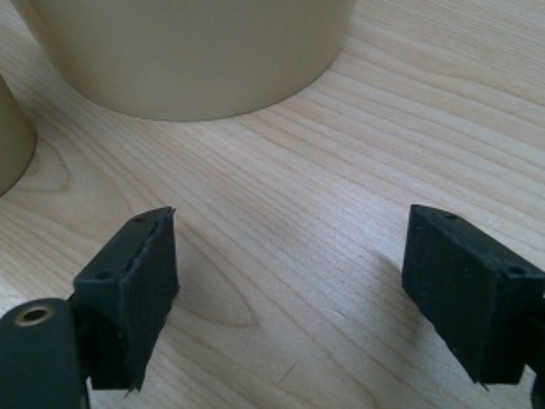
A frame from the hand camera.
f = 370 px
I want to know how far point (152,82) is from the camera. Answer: Around 121mm.
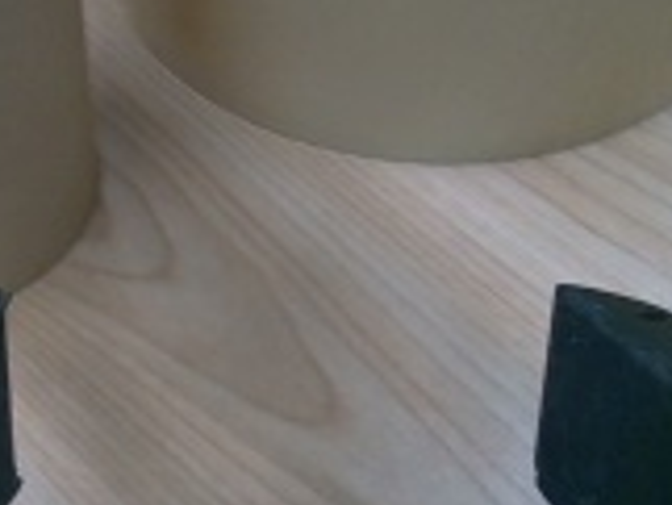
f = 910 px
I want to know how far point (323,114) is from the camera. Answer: Around 159mm.
